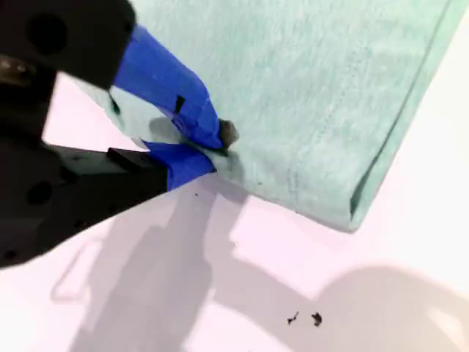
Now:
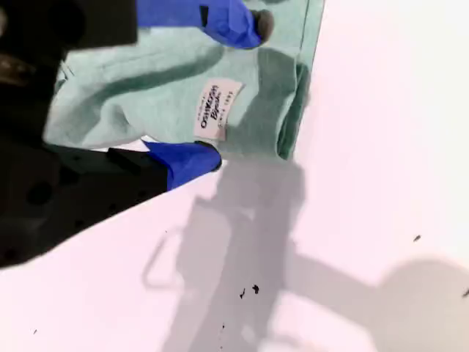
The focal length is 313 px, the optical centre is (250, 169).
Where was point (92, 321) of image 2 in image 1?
[64, 288]
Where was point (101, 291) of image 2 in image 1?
[90, 255]
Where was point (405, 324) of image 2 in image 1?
out of view
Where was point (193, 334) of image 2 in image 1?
out of view
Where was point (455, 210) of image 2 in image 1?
out of view
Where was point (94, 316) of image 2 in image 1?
[69, 283]
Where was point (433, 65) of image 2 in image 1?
out of view
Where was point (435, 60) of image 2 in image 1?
out of view
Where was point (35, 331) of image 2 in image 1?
out of view
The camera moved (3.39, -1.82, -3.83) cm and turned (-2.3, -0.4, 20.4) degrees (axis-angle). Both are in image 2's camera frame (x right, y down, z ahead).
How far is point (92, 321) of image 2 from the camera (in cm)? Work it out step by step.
In image 1: (64, 288)
Lens distortion: too large to triangulate
Depth ≈ 19.2 cm
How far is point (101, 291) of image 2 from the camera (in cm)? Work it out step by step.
In image 1: (90, 255)
Lens distortion: too large to triangulate
Depth ≈ 19.1 cm
